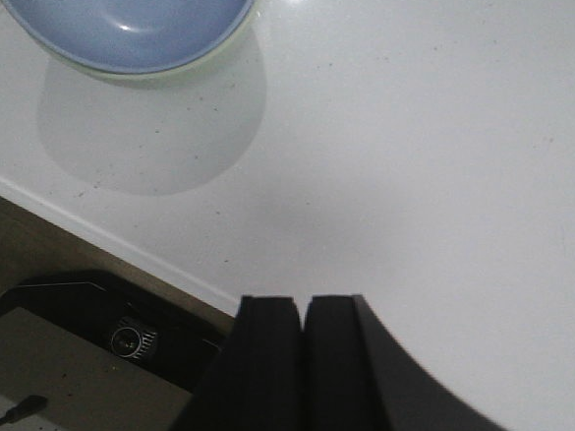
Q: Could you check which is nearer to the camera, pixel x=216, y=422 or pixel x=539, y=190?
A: pixel x=216, y=422
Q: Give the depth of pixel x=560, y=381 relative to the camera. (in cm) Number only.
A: 28.2
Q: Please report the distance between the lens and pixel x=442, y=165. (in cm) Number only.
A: 29.8
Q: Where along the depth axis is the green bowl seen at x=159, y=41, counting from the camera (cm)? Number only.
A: 28.6
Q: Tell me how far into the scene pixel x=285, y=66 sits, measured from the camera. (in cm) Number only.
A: 30.4
